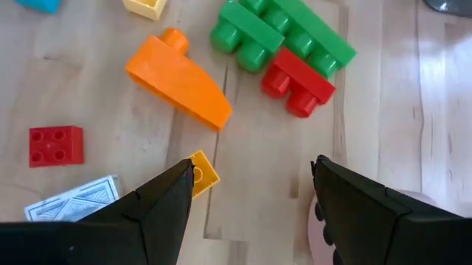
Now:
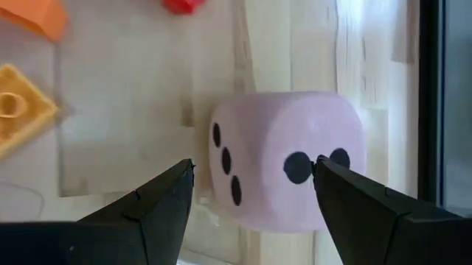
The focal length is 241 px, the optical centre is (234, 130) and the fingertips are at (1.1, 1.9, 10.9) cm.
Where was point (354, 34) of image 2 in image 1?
[439, 132]
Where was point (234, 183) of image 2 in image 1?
[335, 254]
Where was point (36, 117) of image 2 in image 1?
[209, 184]
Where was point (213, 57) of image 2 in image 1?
[317, 148]
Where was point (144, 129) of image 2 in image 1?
[263, 196]
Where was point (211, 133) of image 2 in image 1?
[313, 208]
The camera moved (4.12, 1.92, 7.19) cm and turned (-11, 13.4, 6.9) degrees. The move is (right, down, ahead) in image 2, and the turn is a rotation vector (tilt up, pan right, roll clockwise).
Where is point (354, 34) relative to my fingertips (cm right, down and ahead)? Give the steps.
Match in image 1: (439, 132)
Lens distortion: small
Corrected for the turn = (439, 132) rotated by (11, -13.4, -6.9) degrees = (357, 70)
Disparity in y = 70 − 34 = 36 px
Pixels from centre = 70 − 130 = -60 px
Depth = (focal length × move down − pixels from centre × move ahead) ÷ disparity = (241 × 1.92 − (-60) × 7.19) ÷ 36 = (462.72 − (-431.4)) ÷ 36 = 894.12 ÷ 36 = 24.8 cm
Right of the camera ≈ 12.5 cm
Down from the camera ≈ -10.0 cm
From the fingertips = (right, down, depth) − fingertips = (12.5, -10.0, 24.8) − (1.1, 1.9, 10.9) = (11.4, -11.9, 13.9) cm
Is that point where the fingertips would close? no
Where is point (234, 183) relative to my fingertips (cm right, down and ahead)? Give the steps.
Match in image 1: (335, 254)
Lens distortion: small
Corrected for the turn = (335, 254) rotated by (11, -13.4, -6.9) degrees = (279, 186)
Disparity in x = 279 − 234 = 45 px
Pixels from centre = 279 − 234 = 45 px
Depth = (focal length × move right − pixels from centre × move ahead) ÷ disparity = (241 × 4.12 − 45 × 7.19) ÷ 45 = (992.92 − 323.55) ÷ 45 = 669.37 ÷ 45 = 14.9 cm
Right of the camera = (x − centre x) × depth ÷ focal length = (234 − 234) × 14.9 ÷ 241 = 0.0 cm
Down from the camera = (y − centre y) × depth ÷ focal length = (183 − 130) × 14.9 ÷ 241 = 3.3 cm
From the fingertips = (right, down, depth) − fingertips = (0.0, 3.3, 14.9) − (1.1, 1.9, 10.9) = (-1.1, 1.4, 4.0) cm
Is that point where the fingertips would close? no
